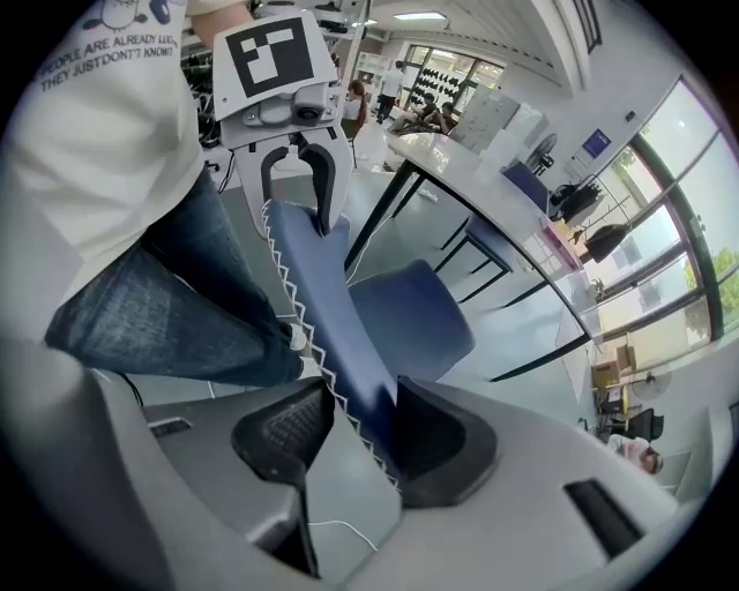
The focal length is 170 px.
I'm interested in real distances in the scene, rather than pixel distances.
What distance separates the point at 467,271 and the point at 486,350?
2.109ft

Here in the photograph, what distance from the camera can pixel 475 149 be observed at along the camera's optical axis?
7.613 feet

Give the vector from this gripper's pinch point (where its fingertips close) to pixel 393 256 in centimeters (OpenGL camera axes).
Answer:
(17.1, 31.3, -108.8)

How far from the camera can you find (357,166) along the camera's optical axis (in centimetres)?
200.7

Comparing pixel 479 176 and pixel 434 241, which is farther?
pixel 434 241

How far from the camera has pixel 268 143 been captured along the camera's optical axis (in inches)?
4.40

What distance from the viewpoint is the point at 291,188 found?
4.138 ft

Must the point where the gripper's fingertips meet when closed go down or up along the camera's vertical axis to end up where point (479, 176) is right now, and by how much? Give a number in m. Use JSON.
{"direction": "up", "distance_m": 0.498}

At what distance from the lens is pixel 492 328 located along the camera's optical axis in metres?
1.195

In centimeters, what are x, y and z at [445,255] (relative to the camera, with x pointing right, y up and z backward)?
(61.2, 31.1, -132.9)

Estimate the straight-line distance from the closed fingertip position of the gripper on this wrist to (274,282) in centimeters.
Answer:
99.6

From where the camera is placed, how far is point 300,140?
126mm

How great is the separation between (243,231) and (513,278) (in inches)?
97.51

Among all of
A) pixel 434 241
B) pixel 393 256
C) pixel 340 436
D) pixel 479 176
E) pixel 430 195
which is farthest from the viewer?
pixel 430 195

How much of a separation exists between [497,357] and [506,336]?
23.8 centimetres

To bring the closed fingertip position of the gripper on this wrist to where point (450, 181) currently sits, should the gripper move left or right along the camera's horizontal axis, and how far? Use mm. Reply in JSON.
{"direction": "right", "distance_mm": 223}

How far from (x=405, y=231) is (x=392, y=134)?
296.5 cm

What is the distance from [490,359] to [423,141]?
1368 millimetres

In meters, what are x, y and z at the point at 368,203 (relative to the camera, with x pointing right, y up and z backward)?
(-0.006, 0.770, -1.385)

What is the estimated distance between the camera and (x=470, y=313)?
1199 millimetres

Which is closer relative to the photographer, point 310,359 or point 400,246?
point 310,359

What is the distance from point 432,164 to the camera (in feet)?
1.372

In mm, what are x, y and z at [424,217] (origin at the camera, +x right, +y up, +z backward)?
(499, 698, -1476)

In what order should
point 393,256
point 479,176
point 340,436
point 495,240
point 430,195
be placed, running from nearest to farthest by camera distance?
point 479,176 → point 340,436 → point 495,240 → point 393,256 → point 430,195

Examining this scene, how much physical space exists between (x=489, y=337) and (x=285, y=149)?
58.92 inches

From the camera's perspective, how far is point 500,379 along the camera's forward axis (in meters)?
0.912

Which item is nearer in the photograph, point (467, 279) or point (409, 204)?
point (467, 279)
